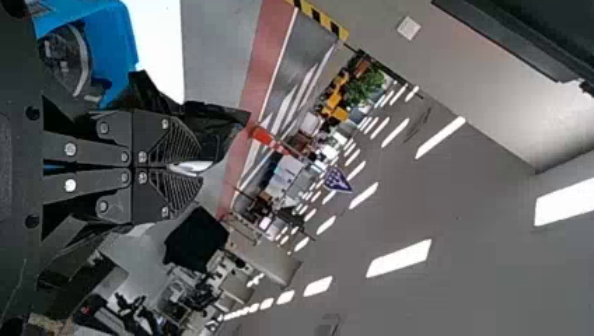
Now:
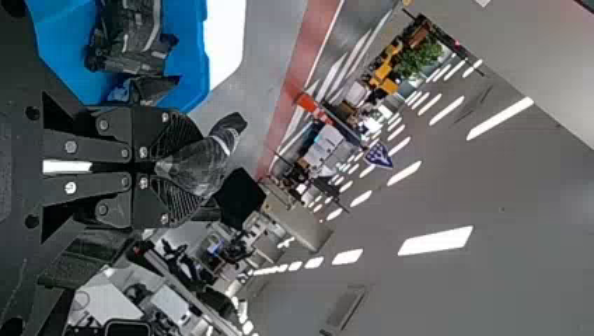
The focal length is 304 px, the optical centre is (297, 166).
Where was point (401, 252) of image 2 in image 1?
[369, 274]
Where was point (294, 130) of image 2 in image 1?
[253, 164]
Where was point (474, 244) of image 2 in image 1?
[435, 256]
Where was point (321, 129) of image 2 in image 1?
[280, 160]
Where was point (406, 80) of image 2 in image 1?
[356, 107]
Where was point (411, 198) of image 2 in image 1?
[372, 218]
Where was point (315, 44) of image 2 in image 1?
[265, 79]
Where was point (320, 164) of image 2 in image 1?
[282, 195]
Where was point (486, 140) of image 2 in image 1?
[433, 156]
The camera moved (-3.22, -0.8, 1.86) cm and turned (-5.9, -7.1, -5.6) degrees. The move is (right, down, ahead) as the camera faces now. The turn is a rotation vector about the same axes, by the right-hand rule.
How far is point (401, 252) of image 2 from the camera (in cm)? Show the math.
Same point in image 1: (369, 274)
Lens distortion: small
With the camera's turn undone = (369, 274) rotated by (5.9, 7.1, 5.6) degrees = (398, 251)
Shift in x = 398 - 401 = -3 px, too small to triangulate
Depth ~ 384.4 cm
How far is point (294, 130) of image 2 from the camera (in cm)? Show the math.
Same point in image 1: (253, 164)
Lens distortion: small
With the camera's turn undone = (253, 164) rotated by (5.9, 7.1, 5.6) degrees = (293, 130)
Shift in x = 293 - 294 = -1 px, too small to triangulate
Depth ~ 692.0 cm
